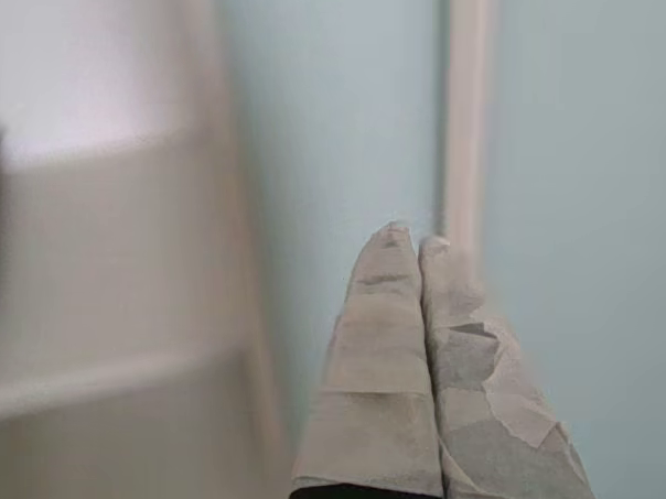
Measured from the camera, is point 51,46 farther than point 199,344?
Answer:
yes
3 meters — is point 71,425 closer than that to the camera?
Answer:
yes
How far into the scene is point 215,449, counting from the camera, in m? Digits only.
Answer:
1.133
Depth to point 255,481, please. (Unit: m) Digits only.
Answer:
1.074
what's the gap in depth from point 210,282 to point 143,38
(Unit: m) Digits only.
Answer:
0.185
